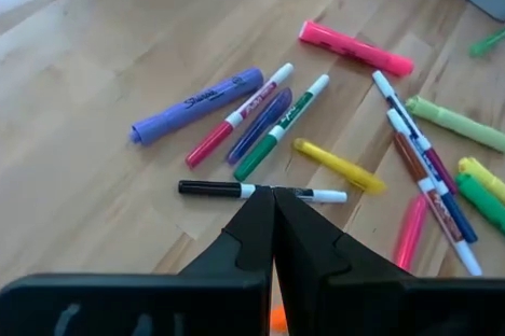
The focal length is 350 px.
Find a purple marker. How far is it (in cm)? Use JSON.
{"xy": [215, 97], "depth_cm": 28.4}
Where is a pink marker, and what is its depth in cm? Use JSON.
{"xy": [315, 35], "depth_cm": 33.8}
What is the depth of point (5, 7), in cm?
28.4
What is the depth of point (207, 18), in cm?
32.9
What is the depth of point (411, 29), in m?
0.394
